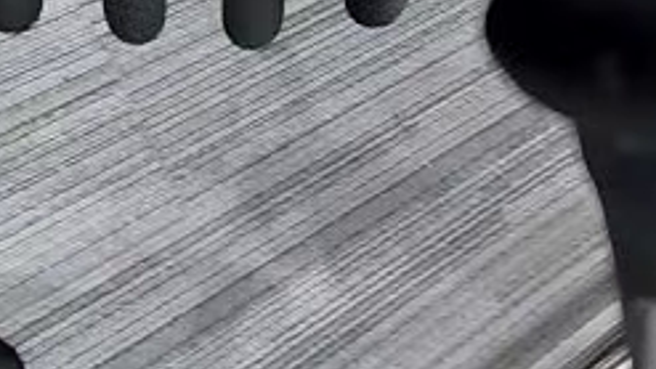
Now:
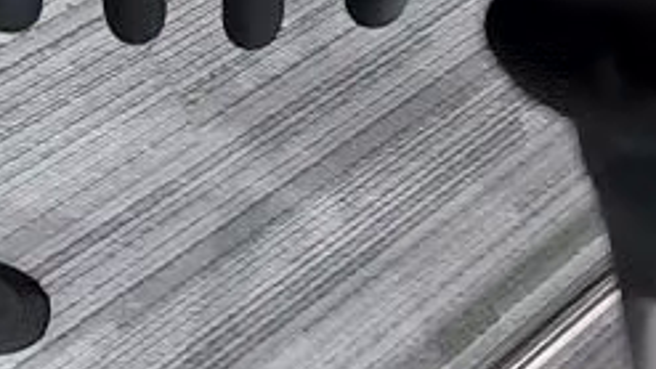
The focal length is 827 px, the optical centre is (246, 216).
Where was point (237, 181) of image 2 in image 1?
[221, 257]
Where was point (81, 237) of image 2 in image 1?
[60, 306]
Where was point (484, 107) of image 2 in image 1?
[467, 197]
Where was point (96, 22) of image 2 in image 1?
[92, 95]
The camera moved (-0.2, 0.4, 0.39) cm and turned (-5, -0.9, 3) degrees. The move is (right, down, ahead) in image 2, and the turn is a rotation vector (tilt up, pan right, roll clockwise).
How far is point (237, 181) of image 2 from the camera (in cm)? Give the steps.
Same point in image 1: (221, 257)
Lens distortion: small
Corrected for the turn = (221, 257) rotated by (5, 0.9, -3) degrees = (234, 186)
Parallax in y = 186 - 181 = 5 px, too small to triangulate
Depth ~ 64.8 cm
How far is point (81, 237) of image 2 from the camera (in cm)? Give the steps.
Same point in image 1: (60, 306)
Lens distortion: small
Corrected for the turn = (60, 306) rotated by (5, 0.9, -3) degrees = (78, 242)
Parallax in y = 242 - 237 = 5 px, too small to triangulate
Depth ~ 60.6 cm
